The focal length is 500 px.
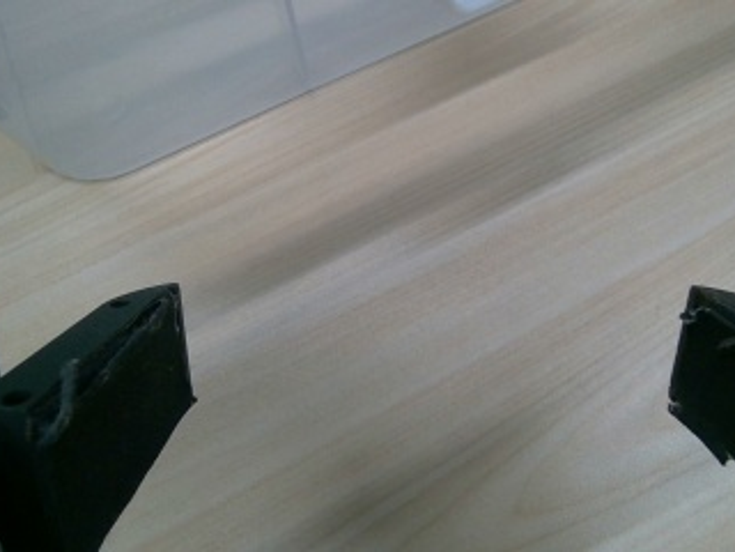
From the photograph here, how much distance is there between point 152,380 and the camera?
83mm

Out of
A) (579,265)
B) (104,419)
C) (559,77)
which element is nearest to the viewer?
(104,419)

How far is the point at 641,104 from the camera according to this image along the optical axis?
16.3 centimetres

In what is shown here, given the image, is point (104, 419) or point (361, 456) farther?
point (361, 456)

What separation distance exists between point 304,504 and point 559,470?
67 millimetres

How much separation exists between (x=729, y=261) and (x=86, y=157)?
0.200 metres

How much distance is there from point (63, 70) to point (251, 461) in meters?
0.115

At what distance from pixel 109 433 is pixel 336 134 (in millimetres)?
121

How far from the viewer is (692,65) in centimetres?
16.7

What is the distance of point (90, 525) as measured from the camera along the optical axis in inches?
2.68

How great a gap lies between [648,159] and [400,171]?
0.080m

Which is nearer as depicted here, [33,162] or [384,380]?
[384,380]

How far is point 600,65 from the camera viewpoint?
0.169 meters

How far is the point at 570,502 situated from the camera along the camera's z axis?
0.414ft

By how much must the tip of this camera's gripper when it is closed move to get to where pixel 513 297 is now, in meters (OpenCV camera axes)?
(0.029, -0.001, 0.032)

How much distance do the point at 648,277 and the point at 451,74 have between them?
0.304 feet

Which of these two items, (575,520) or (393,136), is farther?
(393,136)

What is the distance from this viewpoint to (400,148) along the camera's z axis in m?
0.164

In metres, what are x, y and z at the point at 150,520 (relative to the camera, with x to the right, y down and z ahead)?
(-0.057, 0.064, 0.132)

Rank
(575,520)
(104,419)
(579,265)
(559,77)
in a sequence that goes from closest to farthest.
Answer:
(104,419), (575,520), (579,265), (559,77)

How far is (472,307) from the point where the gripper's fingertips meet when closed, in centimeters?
3.6

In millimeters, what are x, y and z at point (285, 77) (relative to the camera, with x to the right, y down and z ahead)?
(-27, -67, 167)

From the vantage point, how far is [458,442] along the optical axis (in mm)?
133

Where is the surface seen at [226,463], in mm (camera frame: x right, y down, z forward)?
(-38, 50, 135)

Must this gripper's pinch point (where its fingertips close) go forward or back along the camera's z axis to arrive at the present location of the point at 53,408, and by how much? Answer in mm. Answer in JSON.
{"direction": "back", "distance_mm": 51}

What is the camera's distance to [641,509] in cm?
12.4

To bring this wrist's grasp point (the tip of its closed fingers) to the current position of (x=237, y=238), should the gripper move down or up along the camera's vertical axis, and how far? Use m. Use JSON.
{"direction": "up", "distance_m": 0.019}
